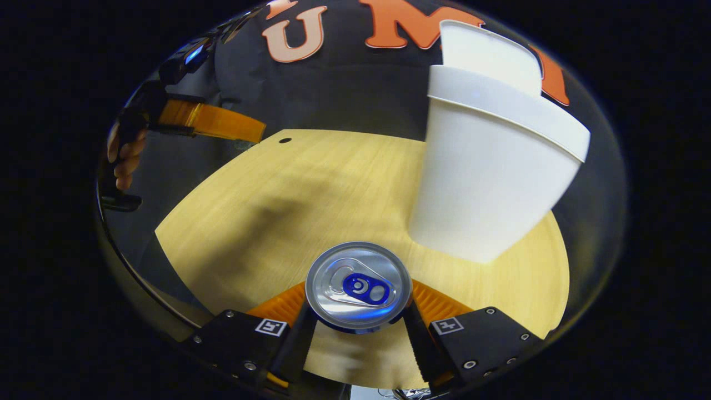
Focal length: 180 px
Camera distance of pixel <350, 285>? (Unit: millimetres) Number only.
103

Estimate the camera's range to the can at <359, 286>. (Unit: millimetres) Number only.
102

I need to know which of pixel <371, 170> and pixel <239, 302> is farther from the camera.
pixel <371, 170>

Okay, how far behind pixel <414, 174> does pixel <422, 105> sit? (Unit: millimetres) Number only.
98

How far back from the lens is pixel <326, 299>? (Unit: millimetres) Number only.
98

